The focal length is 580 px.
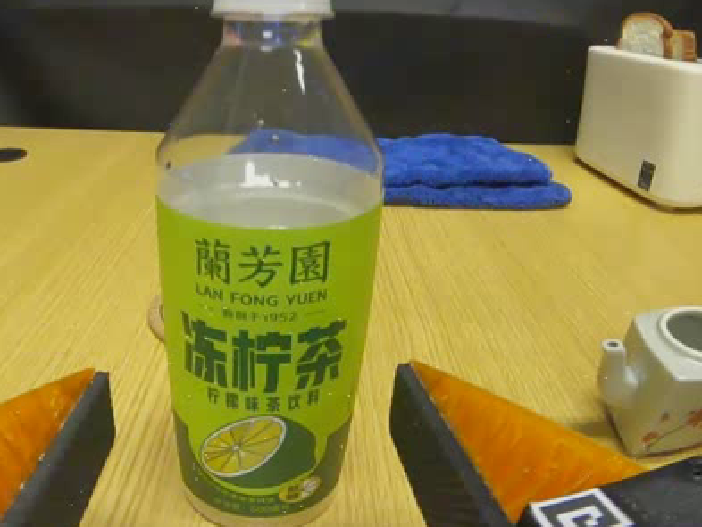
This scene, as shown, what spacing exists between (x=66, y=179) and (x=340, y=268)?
44.3 cm

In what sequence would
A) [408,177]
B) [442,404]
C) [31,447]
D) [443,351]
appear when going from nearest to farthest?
[31,447] → [442,404] → [443,351] → [408,177]

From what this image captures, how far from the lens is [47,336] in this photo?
0.867ft

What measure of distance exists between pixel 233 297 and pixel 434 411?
2.29 inches

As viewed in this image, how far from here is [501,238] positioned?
1.405ft

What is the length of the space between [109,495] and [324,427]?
96mm

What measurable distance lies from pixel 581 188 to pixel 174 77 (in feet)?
1.567

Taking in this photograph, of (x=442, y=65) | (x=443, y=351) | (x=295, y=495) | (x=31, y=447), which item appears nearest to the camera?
(x=31, y=447)

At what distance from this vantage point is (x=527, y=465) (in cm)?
11.2

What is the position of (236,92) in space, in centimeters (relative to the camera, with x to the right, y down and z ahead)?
(-2.4, -4.1, 11.5)

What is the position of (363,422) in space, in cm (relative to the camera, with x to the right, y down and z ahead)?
(0.7, 7.8, 23.8)

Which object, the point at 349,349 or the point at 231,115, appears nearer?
the point at 231,115

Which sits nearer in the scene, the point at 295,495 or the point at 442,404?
the point at 442,404

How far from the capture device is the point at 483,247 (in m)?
0.413

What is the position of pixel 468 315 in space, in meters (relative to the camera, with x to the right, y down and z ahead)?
(0.068, 0.035, 0.325)

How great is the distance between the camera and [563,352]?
0.292 meters

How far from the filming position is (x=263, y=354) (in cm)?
13.4

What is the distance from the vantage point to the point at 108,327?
0.921 feet

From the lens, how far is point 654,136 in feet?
1.548

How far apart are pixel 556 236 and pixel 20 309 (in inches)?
15.09

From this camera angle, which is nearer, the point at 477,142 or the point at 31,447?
the point at 31,447

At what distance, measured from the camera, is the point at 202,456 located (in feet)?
0.518

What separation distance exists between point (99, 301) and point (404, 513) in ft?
0.693
